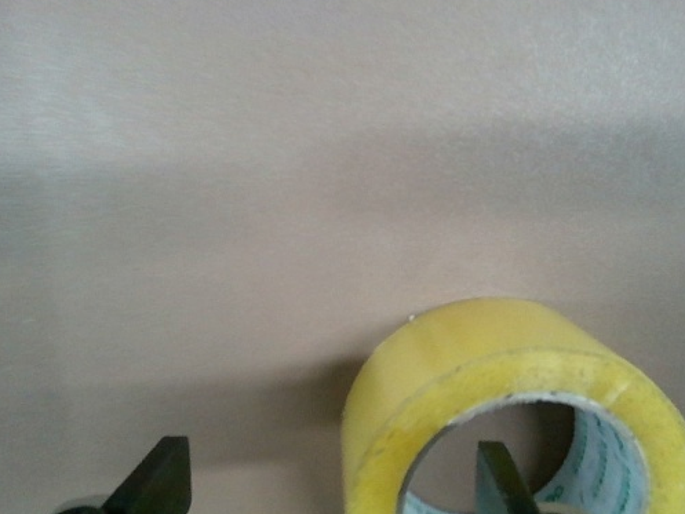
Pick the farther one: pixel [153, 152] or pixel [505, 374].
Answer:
Pixel [153, 152] is the farther one.
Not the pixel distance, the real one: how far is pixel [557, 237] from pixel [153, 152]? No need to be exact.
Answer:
They're about 14 centimetres apart.
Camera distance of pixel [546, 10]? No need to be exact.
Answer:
Around 17 centimetres.
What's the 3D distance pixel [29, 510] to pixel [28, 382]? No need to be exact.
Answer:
roughly 5 centimetres
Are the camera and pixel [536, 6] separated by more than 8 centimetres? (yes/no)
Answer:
yes
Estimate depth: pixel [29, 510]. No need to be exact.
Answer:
Its depth is about 20 centimetres.
